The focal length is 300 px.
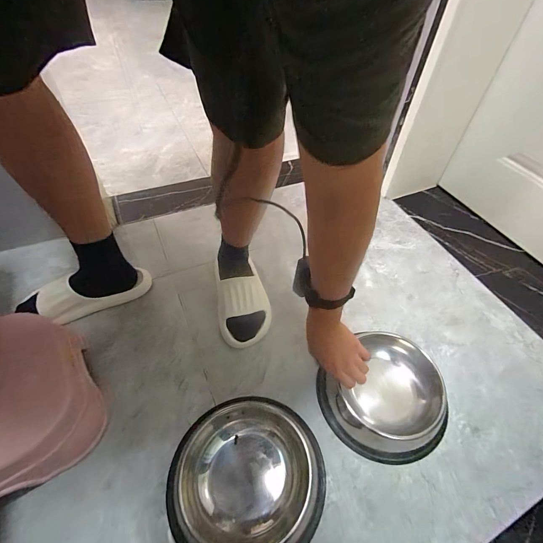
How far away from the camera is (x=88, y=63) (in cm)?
180.2

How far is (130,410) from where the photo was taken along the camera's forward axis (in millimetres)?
605

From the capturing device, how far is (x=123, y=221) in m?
0.953

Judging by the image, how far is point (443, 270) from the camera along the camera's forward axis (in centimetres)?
86.1

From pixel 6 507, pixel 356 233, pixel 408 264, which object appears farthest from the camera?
pixel 408 264

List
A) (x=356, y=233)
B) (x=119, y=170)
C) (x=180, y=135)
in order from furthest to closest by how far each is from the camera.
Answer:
(x=180, y=135) > (x=119, y=170) > (x=356, y=233)

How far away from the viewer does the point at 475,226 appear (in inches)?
39.40

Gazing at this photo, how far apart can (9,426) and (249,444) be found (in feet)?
1.292

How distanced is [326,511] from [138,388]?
431 millimetres

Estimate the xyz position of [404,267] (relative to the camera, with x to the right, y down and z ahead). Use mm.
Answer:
(391, -10, 872)

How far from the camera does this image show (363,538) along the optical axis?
48.0 centimetres

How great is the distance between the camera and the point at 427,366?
0.619 m

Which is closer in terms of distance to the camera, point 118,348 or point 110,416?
point 110,416

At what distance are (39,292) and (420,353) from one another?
857mm

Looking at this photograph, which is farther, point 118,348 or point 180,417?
point 118,348

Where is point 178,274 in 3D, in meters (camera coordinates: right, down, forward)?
(-0.258, 0.012, 0.864)

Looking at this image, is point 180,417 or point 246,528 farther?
point 180,417

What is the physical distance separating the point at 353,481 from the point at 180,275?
2.097ft

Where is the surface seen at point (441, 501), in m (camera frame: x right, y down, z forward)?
(0.303, 0.411, 0.507)

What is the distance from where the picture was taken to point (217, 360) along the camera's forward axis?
0.679 meters

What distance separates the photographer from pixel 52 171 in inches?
21.46

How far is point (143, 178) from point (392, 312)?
0.989m

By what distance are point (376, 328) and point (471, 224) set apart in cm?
58.3
